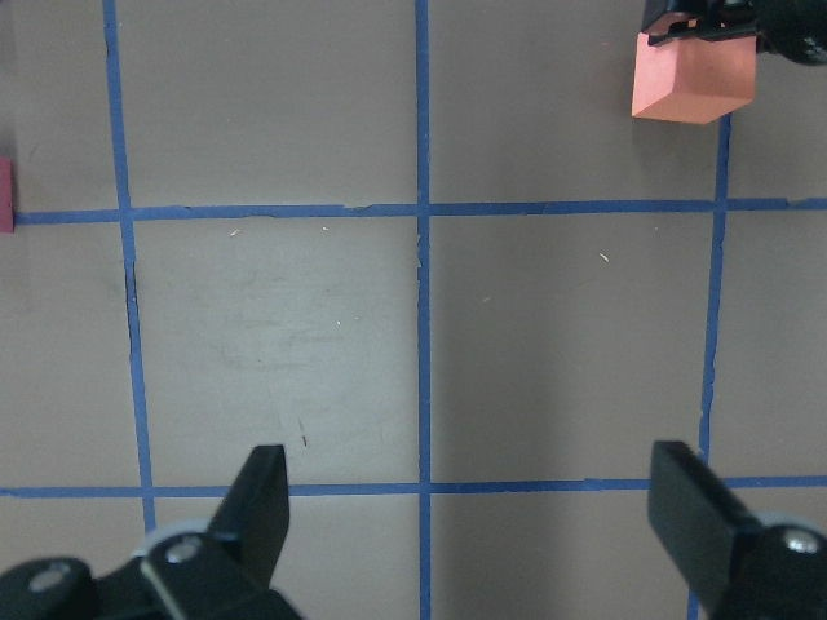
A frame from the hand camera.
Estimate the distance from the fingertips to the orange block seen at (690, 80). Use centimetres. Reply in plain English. Close to 36 cm.
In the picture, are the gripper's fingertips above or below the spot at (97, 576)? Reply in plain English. In the picture, the gripper's fingertips are above the spot at (97, 576).
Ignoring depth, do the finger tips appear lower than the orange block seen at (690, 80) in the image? Yes.
